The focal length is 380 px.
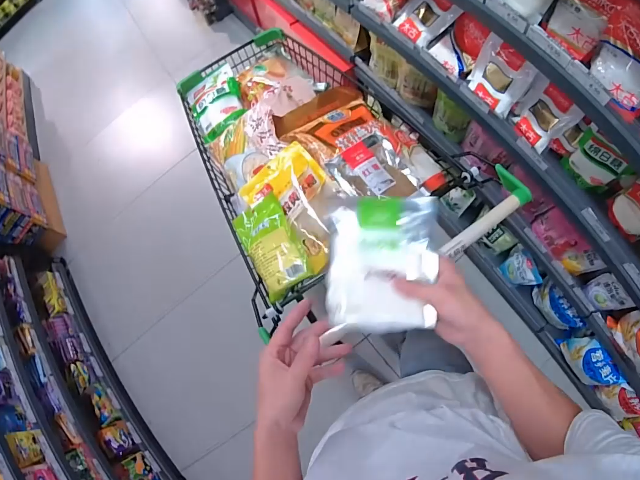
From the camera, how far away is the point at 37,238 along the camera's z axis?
5.131 feet

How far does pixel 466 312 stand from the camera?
406mm

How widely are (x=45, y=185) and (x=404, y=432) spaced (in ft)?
7.666

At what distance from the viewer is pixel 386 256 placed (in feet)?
1.504

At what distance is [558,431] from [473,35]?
3.026ft

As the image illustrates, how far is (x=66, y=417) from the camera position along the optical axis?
1.067 meters

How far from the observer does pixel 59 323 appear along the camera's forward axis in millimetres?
1368

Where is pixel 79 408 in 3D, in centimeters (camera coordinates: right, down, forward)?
(-100.8, 68.1, 120.3)

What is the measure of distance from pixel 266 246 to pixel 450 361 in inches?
15.88

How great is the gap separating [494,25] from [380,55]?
1.916ft

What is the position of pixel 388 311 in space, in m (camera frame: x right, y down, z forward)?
(0.081, 0.085, 0.439)

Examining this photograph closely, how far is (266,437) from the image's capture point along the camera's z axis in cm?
39.3

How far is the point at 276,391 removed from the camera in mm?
400

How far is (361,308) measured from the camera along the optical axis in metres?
0.442

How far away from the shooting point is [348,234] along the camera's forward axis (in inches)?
18.50

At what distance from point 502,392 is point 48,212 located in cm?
221.1

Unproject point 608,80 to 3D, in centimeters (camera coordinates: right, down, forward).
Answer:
(51.0, -29.1, 48.6)

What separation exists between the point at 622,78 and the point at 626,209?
366 mm

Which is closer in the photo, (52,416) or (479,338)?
(479,338)
